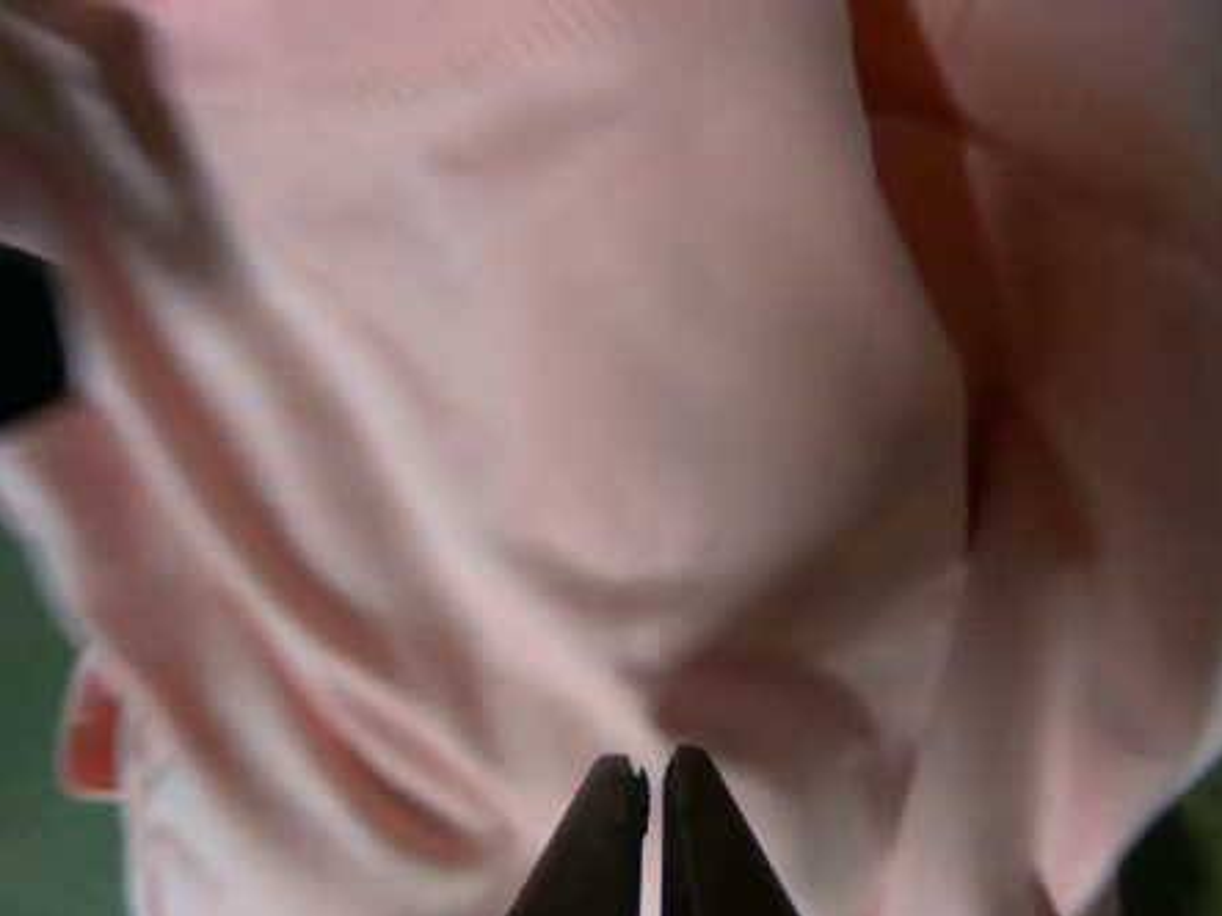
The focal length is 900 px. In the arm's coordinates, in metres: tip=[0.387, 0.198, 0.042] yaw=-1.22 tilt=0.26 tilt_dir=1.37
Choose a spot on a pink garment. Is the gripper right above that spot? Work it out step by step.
Pink garment: pixel (699, 395)
Going straight down, the gripper lands at: (707, 665)
Gap right in the picture ≈ -0.002 m
Gap up in the picture ≈ 0.038 m
Picture right, in the arm's axes = (cos(yaw), sin(yaw)) = (cos(-1.22), sin(-1.22)) = (0.344, -0.939)
Picture up, in the arm's axes = (-sin(yaw), cos(yaw)) = (0.939, 0.344)
Move = gap right × picture right + gap up × picture up = -0.002 × (0.344, -0.939) + 0.038 × (0.939, 0.344) = (0.035, 0.015) m
New position = tip + move = (0.387, 0.198) + (0.035, 0.015) = (0.422, 0.213) m
Distance to move = √(0.035² + 0.015²) = 0.038 m
Lined up (within 0.02 m)? 0.038 ≥ 0.02, so no
